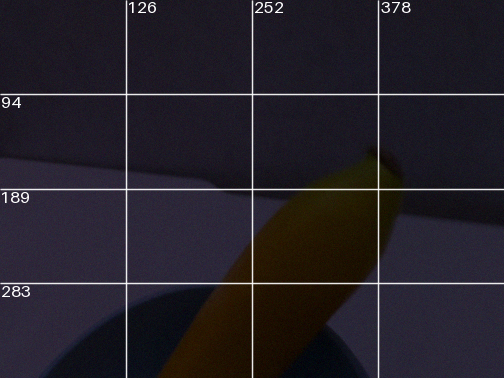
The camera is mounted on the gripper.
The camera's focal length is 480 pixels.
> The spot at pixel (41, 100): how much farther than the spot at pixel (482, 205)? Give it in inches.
roughly 6.2 inches
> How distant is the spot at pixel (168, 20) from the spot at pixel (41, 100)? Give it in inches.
roughly 10.3 inches
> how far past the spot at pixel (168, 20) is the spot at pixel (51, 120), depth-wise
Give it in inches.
roughly 6.7 inches
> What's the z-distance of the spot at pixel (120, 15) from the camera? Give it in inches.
roughly 21.1 inches
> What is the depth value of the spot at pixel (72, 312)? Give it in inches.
roughly 17.9 inches
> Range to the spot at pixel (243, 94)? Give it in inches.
roughly 21.1 inches
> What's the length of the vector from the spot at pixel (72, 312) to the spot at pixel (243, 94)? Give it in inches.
roughly 11.3 inches
